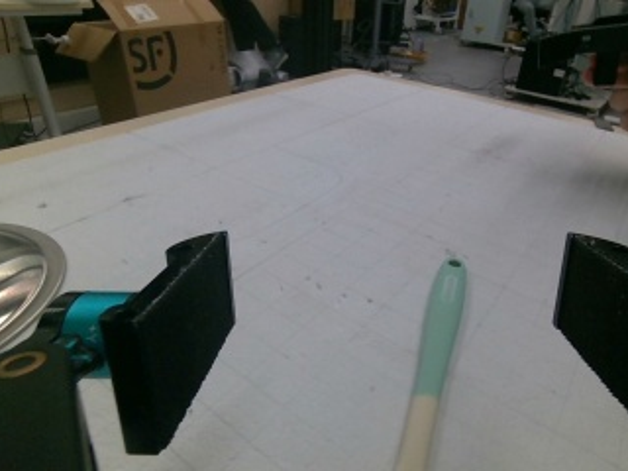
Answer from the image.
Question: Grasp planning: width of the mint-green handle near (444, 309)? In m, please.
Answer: 0.017 m

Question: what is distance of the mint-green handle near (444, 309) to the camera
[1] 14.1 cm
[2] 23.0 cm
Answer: 2

